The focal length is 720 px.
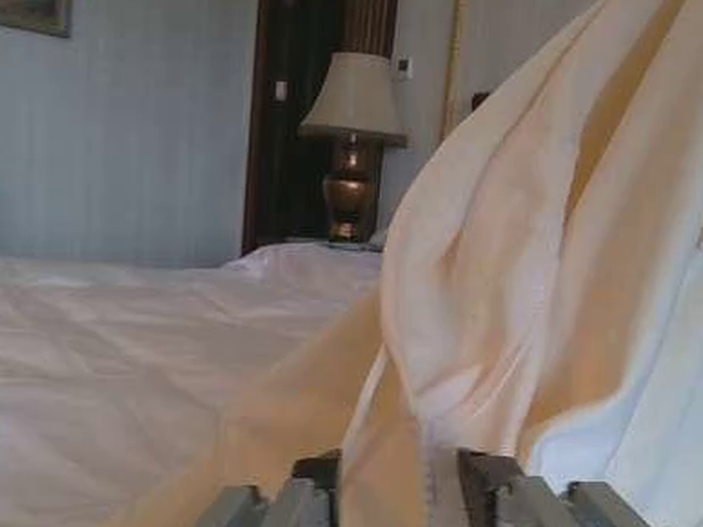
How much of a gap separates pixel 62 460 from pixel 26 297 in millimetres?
719

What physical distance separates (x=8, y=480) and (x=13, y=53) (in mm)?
3266

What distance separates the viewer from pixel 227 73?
3972mm

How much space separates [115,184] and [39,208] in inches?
15.40

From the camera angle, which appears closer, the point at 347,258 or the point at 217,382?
the point at 217,382

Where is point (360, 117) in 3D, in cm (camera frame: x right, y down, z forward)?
(3.6, -55.0, 275.0)

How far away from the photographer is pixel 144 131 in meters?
3.736

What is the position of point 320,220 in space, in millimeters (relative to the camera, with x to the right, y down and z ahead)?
(-177, -243, 4192)

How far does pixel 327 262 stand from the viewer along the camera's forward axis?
1694mm

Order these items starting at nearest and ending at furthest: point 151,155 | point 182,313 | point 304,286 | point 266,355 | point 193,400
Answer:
point 193,400 → point 266,355 → point 182,313 → point 304,286 → point 151,155

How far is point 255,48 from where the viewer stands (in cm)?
403.4

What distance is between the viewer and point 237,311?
1294 millimetres

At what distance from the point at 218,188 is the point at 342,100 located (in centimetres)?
145.5

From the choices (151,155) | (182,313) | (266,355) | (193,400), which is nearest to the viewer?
(193,400)

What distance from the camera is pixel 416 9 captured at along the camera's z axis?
2.946 m

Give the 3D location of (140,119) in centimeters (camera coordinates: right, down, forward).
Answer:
(-107.5, -73.4, 372.1)

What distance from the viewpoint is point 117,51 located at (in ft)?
11.818

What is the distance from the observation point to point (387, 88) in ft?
9.289

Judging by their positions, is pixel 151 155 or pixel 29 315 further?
pixel 151 155

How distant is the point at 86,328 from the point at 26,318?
96mm

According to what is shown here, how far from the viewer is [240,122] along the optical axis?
13.310 feet

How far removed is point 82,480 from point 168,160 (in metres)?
3.449
